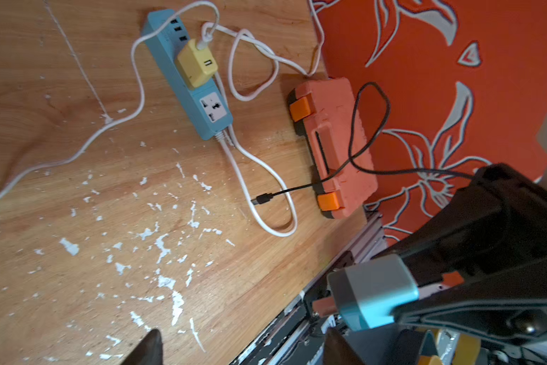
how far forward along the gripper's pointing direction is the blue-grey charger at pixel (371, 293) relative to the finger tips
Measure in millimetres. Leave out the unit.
42
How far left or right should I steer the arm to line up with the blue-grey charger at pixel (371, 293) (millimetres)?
right 77
